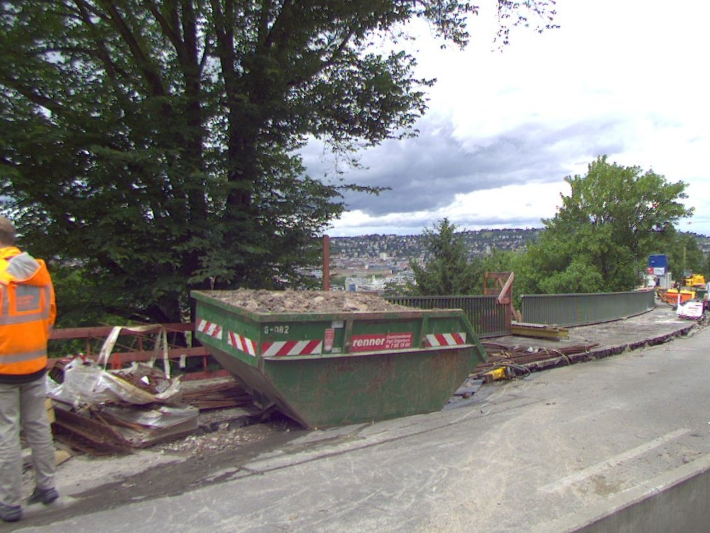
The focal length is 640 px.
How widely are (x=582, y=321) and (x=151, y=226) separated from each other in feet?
50.4

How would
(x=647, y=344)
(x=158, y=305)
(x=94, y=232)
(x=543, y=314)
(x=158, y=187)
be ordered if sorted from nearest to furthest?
(x=94, y=232)
(x=158, y=187)
(x=158, y=305)
(x=647, y=344)
(x=543, y=314)

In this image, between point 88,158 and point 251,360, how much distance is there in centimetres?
561

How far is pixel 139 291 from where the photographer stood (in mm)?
10906

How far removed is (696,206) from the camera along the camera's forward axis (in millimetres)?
38147

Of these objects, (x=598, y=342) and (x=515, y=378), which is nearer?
(x=515, y=378)

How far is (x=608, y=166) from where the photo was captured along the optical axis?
3868 centimetres

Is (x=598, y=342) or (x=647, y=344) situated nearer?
(x=598, y=342)

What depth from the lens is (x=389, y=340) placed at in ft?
24.1

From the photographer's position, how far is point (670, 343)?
54.6 feet

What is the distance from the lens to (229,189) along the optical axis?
11.0 m

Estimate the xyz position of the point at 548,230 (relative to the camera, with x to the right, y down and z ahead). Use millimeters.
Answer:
(12387, -2160, 40964)

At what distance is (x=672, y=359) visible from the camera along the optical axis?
13038 millimetres

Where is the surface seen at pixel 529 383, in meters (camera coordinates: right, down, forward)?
(2.73, 1.76, 9.95)

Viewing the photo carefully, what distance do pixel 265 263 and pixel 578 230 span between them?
100 feet

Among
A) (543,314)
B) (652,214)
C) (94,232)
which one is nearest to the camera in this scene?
(94,232)

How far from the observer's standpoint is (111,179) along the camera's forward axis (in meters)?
10.3

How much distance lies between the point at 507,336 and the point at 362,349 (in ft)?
32.6

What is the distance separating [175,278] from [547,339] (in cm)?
947

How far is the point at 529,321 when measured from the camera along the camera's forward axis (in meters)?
17.2

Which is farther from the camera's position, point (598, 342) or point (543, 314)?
point (543, 314)

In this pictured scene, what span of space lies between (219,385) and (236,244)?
305 centimetres

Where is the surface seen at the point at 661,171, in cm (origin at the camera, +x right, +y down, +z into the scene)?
(1802, -536, 3755)
